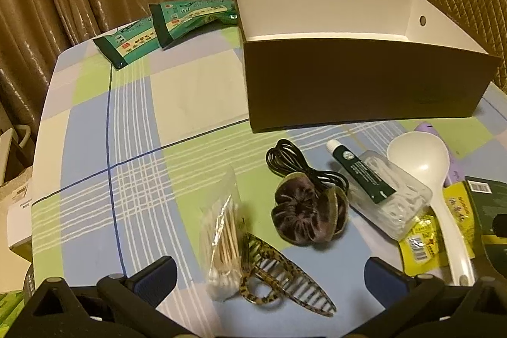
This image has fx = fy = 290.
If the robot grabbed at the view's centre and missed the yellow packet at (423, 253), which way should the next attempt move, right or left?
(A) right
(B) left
A
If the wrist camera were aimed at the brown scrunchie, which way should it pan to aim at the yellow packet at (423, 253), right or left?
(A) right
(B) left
A
